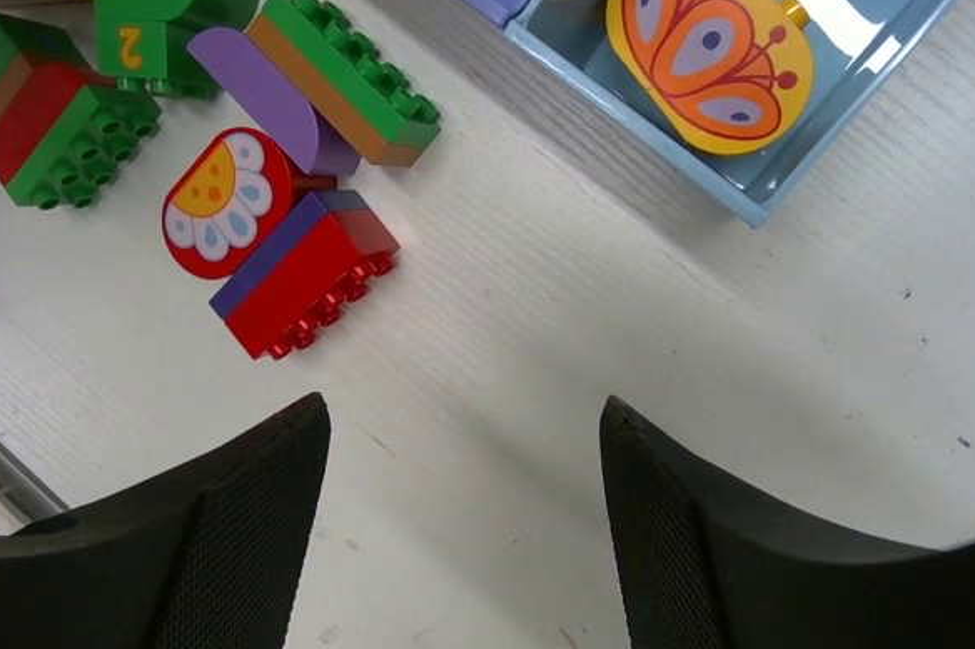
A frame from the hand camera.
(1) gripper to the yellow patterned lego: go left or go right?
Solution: right
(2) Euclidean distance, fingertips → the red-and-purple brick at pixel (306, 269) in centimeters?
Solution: 10.9
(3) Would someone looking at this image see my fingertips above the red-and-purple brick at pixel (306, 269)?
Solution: no
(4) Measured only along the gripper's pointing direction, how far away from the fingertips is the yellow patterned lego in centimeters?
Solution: 9.1
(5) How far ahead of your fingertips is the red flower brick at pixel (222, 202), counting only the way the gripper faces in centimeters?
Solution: 10.5
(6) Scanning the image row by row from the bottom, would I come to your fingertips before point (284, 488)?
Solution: no
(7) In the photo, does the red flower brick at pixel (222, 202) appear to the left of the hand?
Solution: yes
